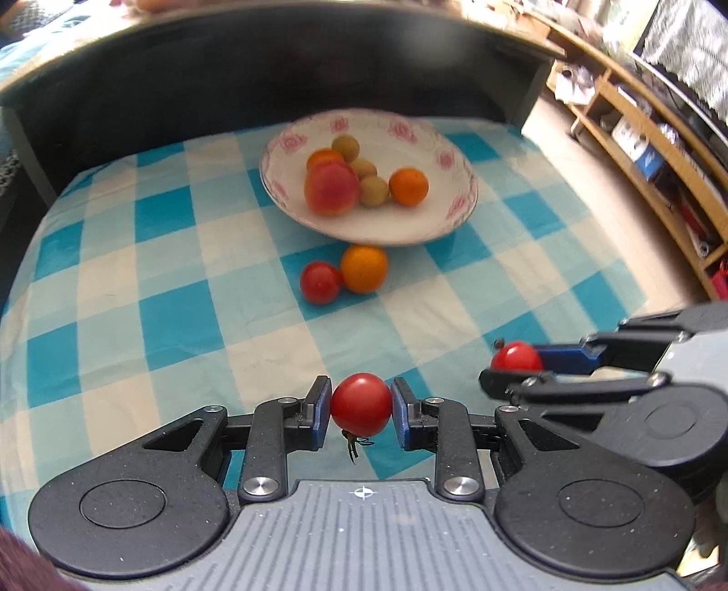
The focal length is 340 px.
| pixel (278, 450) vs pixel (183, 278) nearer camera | pixel (278, 450) |
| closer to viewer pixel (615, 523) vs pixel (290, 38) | pixel (615, 523) |
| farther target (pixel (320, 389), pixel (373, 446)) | pixel (373, 446) |
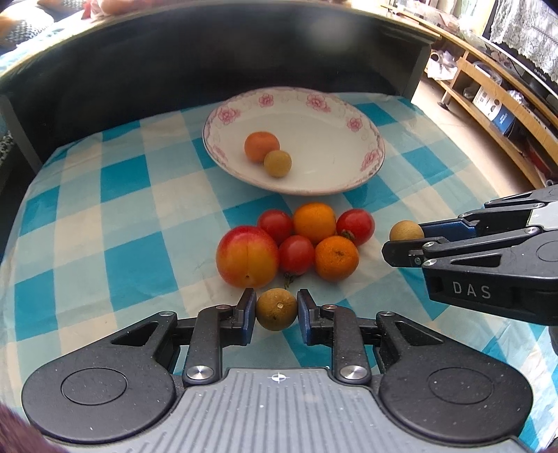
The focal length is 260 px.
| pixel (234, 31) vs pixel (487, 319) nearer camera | pixel (487, 319) |
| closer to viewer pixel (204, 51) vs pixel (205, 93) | pixel (204, 51) |
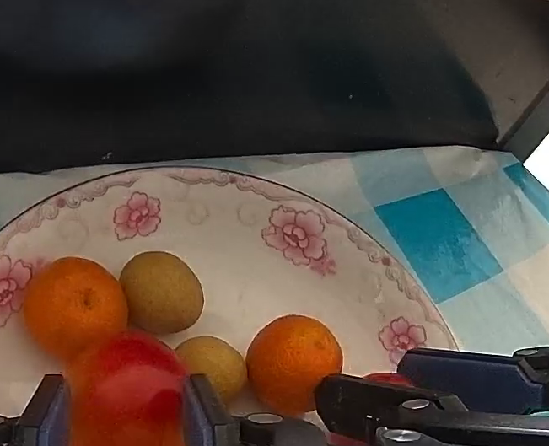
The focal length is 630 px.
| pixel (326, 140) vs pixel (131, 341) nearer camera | pixel (131, 341) |
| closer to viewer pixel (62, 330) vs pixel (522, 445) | pixel (522, 445) |
